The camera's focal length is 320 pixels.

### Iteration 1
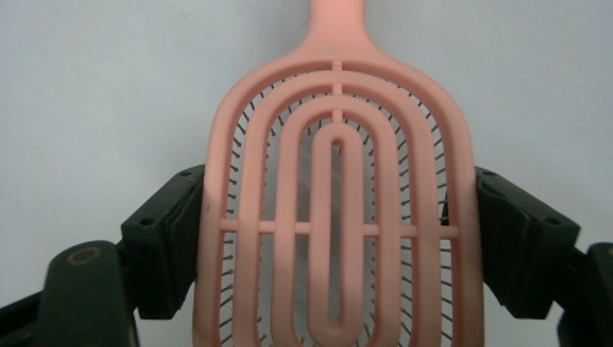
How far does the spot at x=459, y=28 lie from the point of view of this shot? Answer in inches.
6.4
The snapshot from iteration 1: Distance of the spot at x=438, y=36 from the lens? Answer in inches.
6.3

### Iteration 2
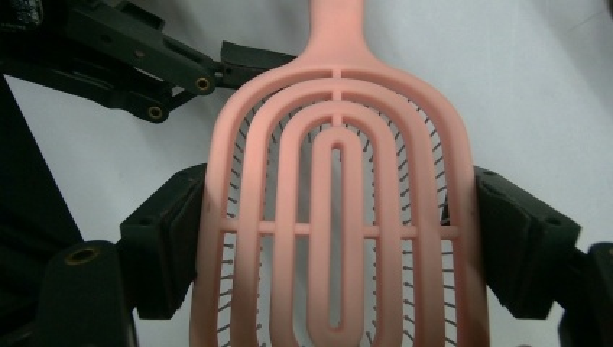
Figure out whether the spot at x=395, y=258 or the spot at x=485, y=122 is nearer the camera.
spot at x=395, y=258

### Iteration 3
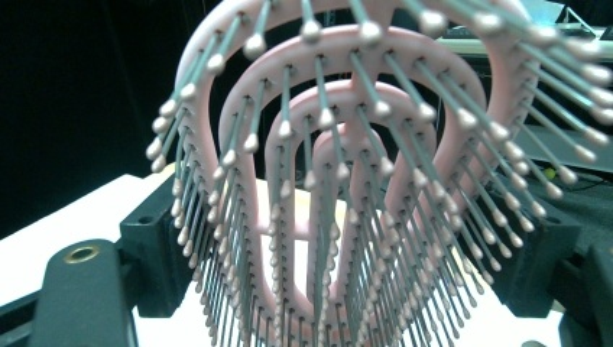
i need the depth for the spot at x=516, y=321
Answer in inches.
9.6
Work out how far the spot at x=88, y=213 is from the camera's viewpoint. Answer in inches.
15.5

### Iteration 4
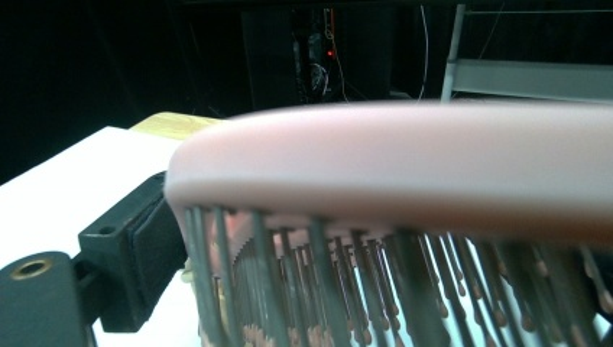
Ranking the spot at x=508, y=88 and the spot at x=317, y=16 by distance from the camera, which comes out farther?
spot at x=317, y=16
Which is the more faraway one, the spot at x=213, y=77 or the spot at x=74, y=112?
spot at x=213, y=77
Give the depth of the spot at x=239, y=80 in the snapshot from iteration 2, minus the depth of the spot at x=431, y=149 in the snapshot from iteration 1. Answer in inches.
1.9
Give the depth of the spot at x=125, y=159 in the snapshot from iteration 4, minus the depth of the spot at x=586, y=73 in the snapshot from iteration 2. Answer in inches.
9.7
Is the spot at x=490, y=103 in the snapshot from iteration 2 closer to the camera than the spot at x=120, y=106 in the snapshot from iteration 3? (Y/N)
Y
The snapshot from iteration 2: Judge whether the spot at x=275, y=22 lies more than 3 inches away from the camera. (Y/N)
Y
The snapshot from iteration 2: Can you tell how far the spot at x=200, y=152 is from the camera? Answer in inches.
6.2
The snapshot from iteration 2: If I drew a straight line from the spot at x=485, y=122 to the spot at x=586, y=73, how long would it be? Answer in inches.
2.4
